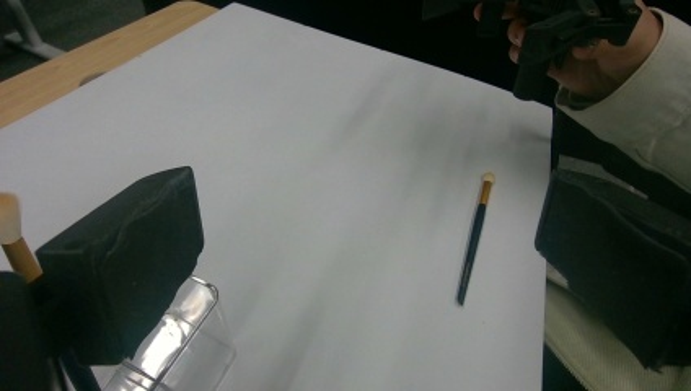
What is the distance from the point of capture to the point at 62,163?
0.311 m

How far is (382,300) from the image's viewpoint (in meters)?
0.267

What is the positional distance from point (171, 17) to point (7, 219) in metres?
0.520

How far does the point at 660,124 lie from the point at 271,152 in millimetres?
364

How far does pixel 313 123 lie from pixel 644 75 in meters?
0.307

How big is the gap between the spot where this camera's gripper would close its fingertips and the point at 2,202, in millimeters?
127

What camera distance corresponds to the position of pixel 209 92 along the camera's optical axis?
0.403m

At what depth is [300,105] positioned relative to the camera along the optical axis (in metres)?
0.409

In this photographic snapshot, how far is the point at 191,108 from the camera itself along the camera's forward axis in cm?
38.1

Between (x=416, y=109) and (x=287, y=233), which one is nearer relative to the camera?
(x=287, y=233)

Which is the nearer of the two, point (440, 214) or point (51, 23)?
point (440, 214)

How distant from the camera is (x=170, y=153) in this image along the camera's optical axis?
1.097 ft

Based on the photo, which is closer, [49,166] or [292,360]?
[292,360]

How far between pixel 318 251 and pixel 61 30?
1.979 metres

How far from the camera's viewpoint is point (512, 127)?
0.431 m

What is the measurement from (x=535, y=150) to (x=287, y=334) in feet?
1.124

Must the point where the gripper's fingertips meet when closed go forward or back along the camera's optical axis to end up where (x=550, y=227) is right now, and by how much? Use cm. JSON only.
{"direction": "back", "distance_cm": 2.5}

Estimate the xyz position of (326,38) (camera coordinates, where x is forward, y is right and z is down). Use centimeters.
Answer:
(51.8, -2.8, -23.2)

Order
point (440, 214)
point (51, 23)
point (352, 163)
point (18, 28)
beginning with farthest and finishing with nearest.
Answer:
point (51, 23)
point (18, 28)
point (352, 163)
point (440, 214)

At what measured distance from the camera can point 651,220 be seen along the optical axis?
0.062m

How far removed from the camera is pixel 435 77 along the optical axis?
1.587 feet

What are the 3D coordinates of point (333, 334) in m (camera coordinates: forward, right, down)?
(0.246, -0.009, 0.097)

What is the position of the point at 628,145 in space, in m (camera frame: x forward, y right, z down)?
(0.349, 0.282, -0.050)

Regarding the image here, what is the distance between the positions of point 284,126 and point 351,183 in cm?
10.4

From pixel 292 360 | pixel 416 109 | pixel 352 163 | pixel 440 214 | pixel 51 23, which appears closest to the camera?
pixel 292 360

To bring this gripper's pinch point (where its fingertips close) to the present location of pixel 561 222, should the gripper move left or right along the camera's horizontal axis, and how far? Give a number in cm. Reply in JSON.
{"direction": "right", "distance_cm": 4.4}

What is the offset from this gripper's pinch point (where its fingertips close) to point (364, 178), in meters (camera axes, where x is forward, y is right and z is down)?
(0.238, 0.014, -0.012)
